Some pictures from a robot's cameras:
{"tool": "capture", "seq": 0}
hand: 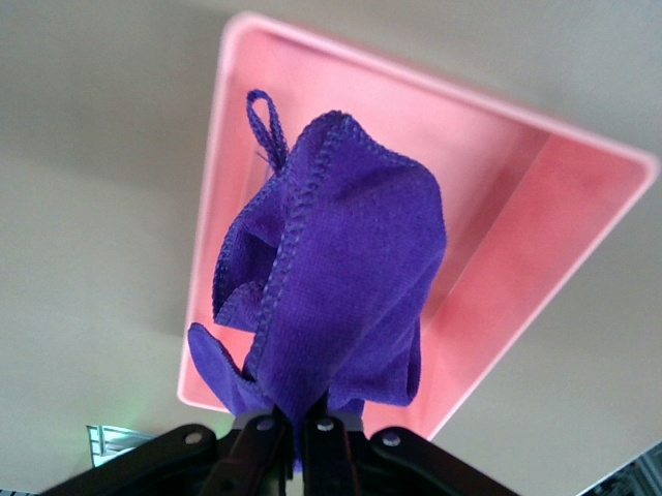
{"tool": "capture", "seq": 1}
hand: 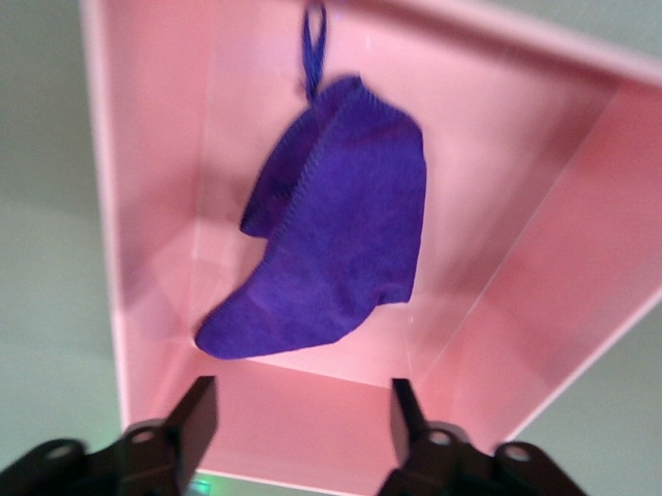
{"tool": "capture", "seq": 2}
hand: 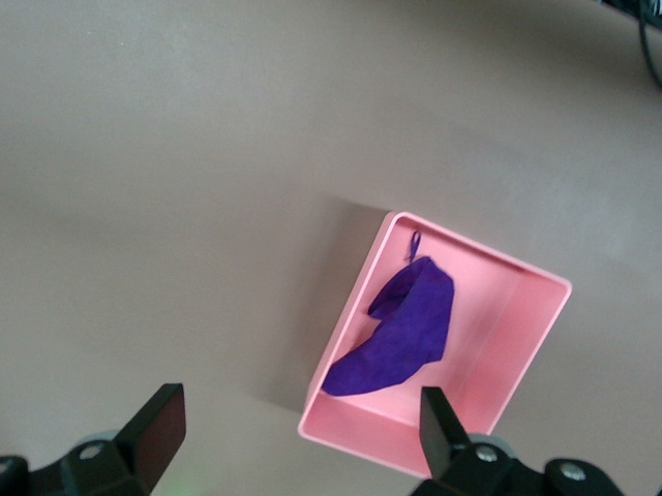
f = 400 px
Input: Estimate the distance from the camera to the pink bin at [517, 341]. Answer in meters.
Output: 0.536
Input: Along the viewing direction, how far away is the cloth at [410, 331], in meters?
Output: 0.560
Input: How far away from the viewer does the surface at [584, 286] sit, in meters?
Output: 0.592
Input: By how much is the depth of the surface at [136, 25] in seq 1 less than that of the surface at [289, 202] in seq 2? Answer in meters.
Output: 0.419
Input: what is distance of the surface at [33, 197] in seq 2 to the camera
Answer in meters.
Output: 0.547
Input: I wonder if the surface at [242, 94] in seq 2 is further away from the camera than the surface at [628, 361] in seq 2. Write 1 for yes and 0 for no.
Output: 0
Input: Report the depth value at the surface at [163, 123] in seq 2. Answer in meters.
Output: 0.529
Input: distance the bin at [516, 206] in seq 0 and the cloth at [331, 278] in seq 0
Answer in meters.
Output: 0.237
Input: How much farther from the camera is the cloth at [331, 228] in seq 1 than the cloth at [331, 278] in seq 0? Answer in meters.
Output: 0.080
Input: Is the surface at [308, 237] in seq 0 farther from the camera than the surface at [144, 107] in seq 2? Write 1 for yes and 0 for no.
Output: 0
